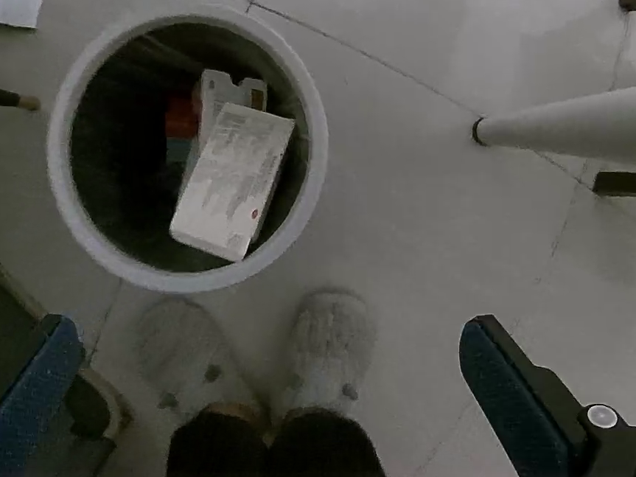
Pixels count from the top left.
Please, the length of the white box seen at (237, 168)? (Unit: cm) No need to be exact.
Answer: Best guess, 15cm.
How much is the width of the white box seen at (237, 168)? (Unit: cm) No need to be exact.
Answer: About 8cm.
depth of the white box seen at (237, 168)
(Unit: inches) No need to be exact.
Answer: It's about 18in away.
